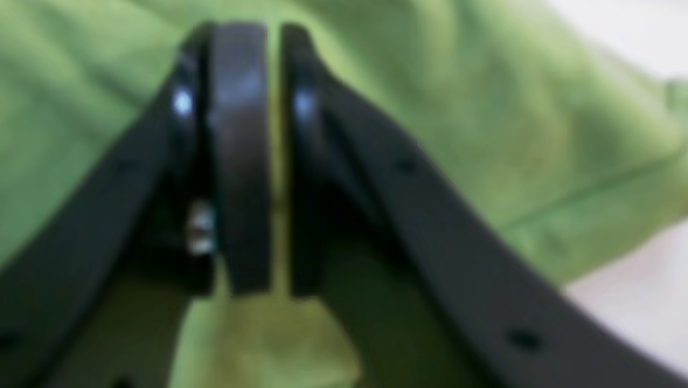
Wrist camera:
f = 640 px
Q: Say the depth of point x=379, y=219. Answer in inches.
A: ~3.1 inches
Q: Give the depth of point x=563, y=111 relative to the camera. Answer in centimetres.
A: ~12.3 centimetres
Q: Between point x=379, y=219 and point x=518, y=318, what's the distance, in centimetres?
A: ~2.0 centimetres
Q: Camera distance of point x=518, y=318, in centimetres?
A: ~6.5 centimetres
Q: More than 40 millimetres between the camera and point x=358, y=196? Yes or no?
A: yes
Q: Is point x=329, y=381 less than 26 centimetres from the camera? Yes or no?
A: yes
